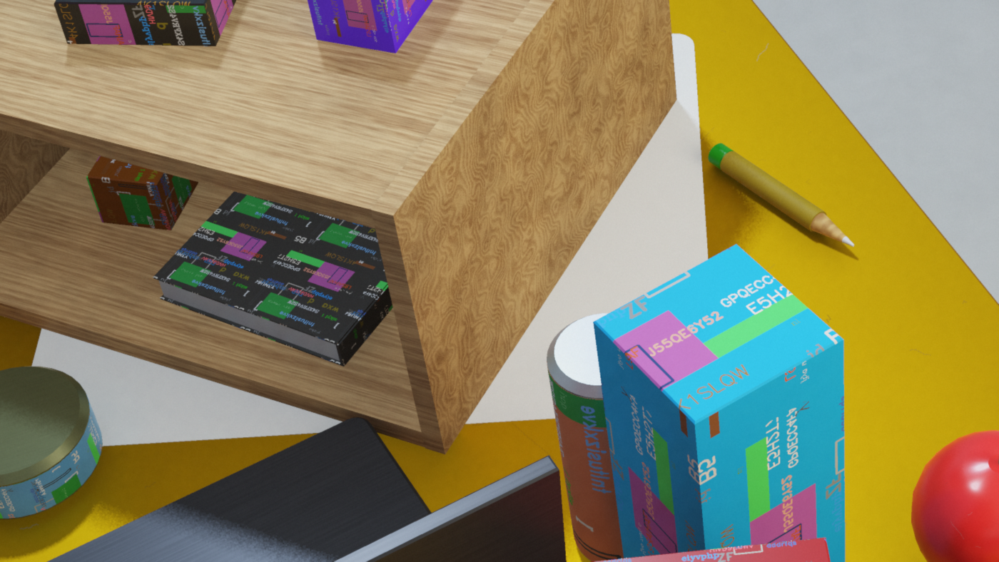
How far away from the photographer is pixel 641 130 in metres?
1.205

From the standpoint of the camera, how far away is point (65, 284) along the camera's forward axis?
1.175m

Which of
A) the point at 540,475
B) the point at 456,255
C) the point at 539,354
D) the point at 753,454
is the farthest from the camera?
the point at 539,354

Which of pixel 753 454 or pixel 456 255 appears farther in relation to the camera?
pixel 456 255

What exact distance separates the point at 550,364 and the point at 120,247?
1.225 ft

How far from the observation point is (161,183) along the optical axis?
1178 mm

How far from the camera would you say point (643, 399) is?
834 millimetres

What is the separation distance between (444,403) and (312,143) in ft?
0.511

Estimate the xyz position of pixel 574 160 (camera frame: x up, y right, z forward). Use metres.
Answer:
(0.067, 0.042, 1.123)

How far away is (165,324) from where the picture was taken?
44.92 inches

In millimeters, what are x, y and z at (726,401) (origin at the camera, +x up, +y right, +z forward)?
(-48, 90, 802)

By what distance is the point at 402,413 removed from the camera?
1.070m

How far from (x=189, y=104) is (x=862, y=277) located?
1.244 ft

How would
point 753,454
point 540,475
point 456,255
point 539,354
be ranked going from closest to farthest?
point 540,475, point 753,454, point 456,255, point 539,354

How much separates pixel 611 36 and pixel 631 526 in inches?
12.66

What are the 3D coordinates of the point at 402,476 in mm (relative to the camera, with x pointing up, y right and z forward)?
(-100, -50, 1039)

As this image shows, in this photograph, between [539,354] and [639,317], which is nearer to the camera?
[639,317]

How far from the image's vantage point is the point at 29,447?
3.459ft

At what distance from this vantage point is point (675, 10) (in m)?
1.311

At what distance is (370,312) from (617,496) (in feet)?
0.783

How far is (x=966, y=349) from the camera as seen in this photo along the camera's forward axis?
1.070m

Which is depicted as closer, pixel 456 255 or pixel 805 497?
pixel 805 497

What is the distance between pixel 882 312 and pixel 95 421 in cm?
42.8
